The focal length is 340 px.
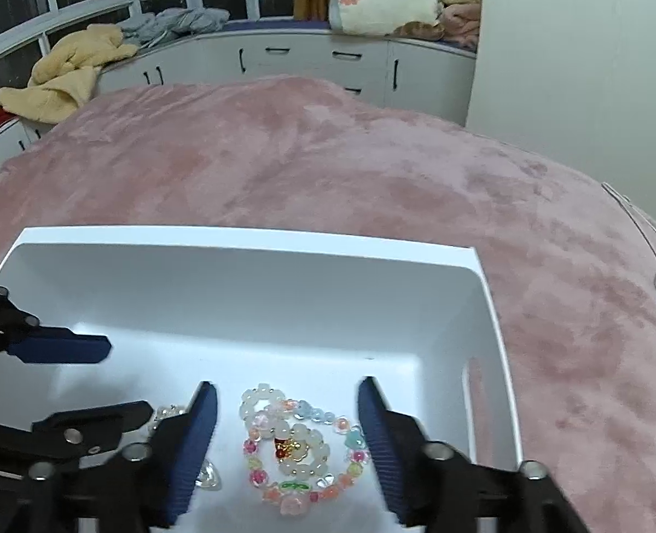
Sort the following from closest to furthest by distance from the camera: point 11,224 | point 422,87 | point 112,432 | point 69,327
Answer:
1. point 112,432
2. point 69,327
3. point 11,224
4. point 422,87

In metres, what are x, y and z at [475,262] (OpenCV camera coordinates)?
(0.081, -0.004, 0.171)

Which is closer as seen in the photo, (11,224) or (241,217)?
(241,217)

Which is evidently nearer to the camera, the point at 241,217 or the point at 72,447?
the point at 72,447

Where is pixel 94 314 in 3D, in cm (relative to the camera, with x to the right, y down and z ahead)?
(-17.5, 3.3, 20.8)

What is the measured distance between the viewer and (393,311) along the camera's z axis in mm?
197

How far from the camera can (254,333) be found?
218 millimetres

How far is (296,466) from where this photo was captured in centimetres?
17.5

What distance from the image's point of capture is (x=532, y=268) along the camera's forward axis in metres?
0.29

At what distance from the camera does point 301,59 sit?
4.407ft

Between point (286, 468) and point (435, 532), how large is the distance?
5.94 inches

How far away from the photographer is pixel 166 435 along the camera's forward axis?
0.08 metres

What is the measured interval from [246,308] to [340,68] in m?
1.43

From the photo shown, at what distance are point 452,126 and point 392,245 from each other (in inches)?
18.31

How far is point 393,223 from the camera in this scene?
12.41 inches

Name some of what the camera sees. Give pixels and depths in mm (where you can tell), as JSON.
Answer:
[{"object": "white bin", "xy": [245, 242], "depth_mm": 163}, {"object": "colourful bead bracelet", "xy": [304, 461]}, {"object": "pink bedspread", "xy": [343, 154], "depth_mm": 397}, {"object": "white bead bracelet", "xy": [258, 401]}]

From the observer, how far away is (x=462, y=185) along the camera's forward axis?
0.38 meters

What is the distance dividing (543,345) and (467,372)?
0.421ft
